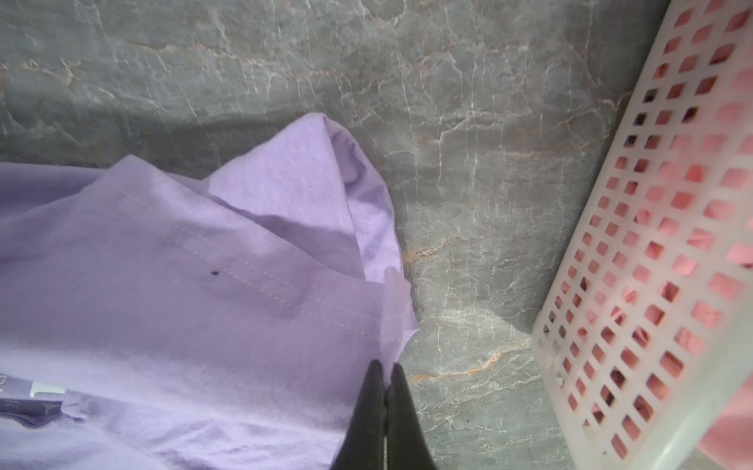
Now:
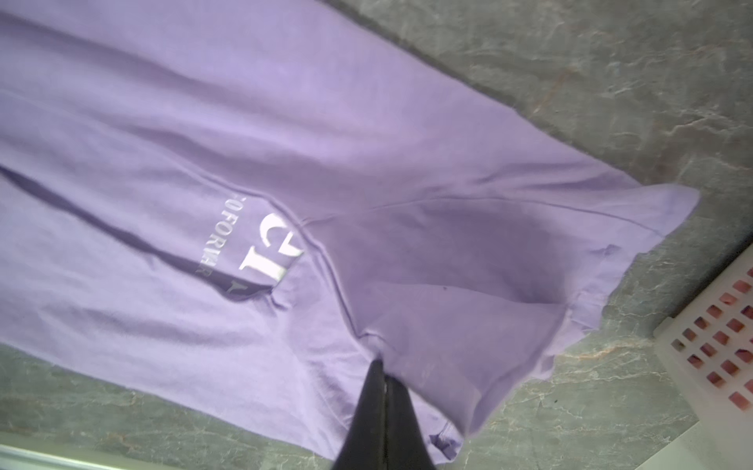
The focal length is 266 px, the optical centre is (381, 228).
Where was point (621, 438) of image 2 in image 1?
[561, 441]
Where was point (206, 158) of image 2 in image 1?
out of view
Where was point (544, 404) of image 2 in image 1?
[457, 427]
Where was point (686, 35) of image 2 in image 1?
[406, 51]
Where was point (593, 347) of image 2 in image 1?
[478, 359]
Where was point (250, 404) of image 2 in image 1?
out of view
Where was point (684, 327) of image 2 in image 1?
[544, 323]
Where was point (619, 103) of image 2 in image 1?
[372, 129]
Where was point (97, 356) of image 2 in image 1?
out of view
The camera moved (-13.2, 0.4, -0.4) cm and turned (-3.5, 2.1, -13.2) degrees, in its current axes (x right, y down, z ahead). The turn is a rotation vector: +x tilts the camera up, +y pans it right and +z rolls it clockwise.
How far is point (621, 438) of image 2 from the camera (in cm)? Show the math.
In image 1: (561, 441)
Lens distortion: small, but non-square pixels can throw off triangulation
Estimated depth: about 27.3 cm
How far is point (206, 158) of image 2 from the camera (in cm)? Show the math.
In image 1: out of view, so can't triangulate
Estimated depth: about 14.7 cm
